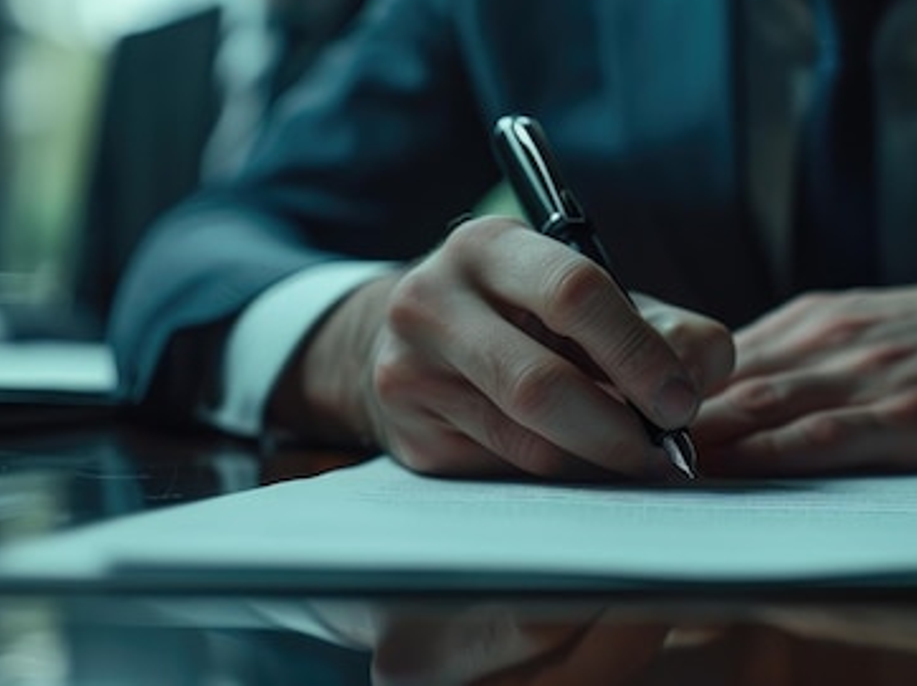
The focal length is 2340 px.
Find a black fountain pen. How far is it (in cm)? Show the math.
Location: (568, 231)
Edge pixels: (505, 117), (692, 477)
Apparent span = √((692 - 505)² + (477 - 117)²) = 406 px
Physical span ≈ 10.2 cm
Distance from the camera = focal length × physical span / apparent span = 2340 × 10.2 / 406 = 58.8 cm
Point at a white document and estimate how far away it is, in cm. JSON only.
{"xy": [713, 532], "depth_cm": 47.1}
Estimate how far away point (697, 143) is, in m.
0.814
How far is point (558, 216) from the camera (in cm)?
58.1
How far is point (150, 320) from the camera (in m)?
0.729
